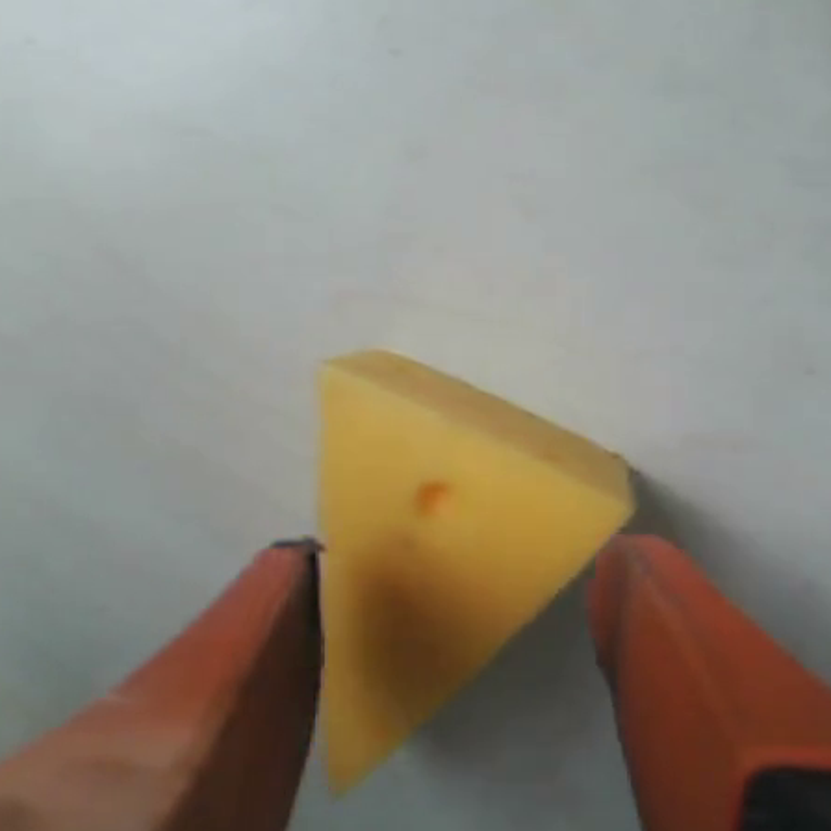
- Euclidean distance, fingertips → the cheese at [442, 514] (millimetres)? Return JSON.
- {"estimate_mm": 20}
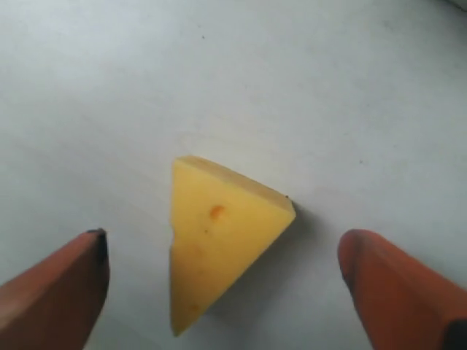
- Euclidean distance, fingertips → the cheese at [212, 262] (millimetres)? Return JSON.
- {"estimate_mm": 22}
